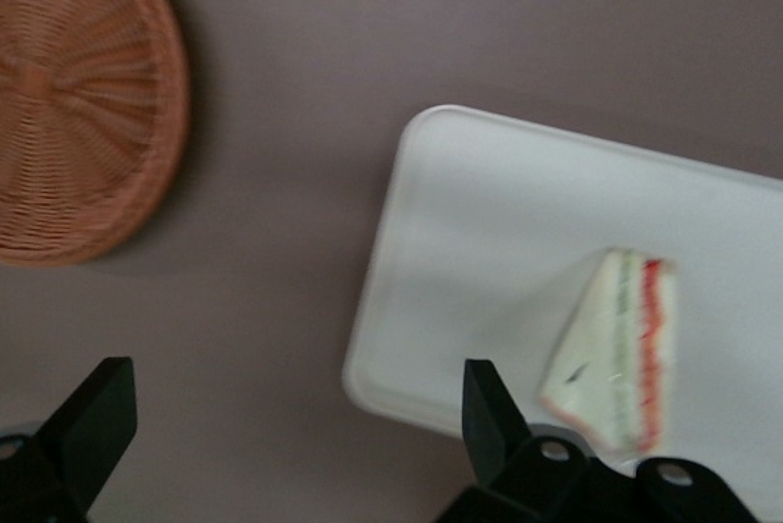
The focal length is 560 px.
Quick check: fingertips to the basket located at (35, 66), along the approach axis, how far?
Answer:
318 millimetres.
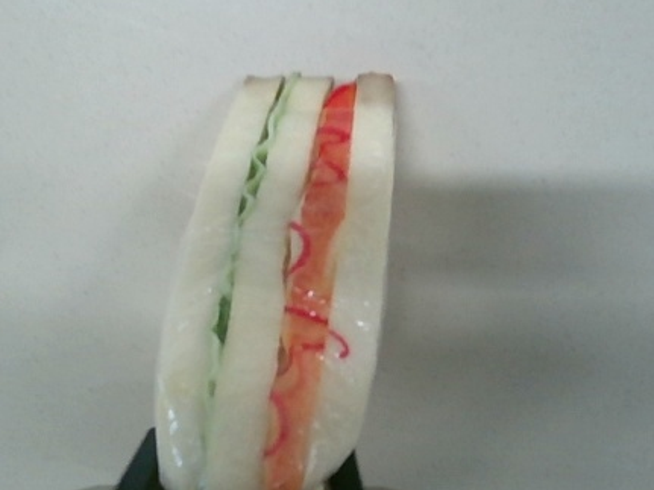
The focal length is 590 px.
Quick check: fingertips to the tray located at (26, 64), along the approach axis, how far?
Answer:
45 millimetres.
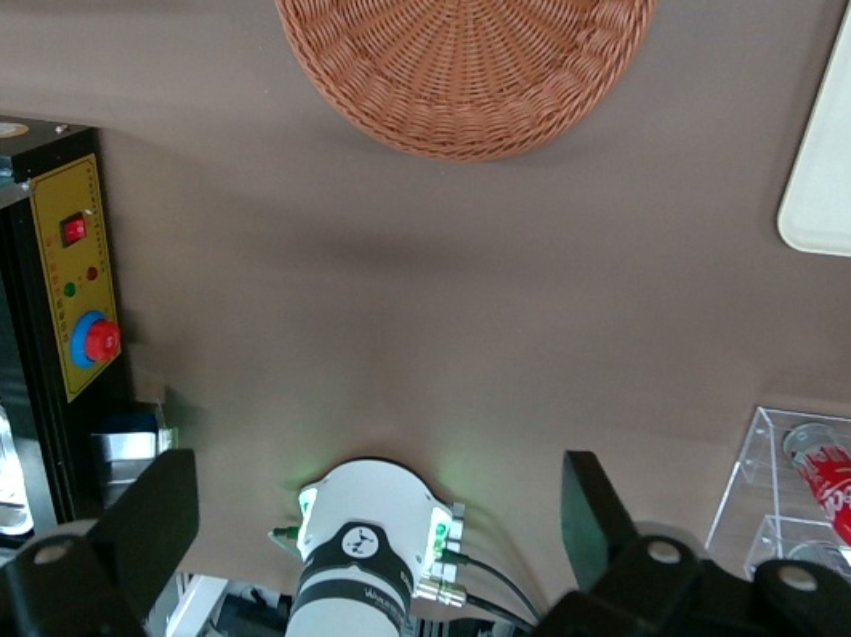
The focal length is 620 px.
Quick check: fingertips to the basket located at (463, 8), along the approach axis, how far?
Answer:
389 millimetres.
